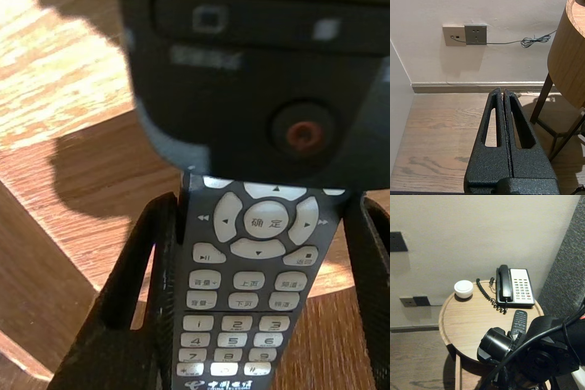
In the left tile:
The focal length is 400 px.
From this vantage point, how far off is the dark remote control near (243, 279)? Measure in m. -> 0.11 m
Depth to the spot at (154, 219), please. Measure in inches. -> 4 in
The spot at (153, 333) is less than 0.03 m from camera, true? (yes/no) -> no
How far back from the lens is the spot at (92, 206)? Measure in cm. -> 22 cm
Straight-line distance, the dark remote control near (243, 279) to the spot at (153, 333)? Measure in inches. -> 2 in
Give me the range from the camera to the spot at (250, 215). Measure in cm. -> 10 cm
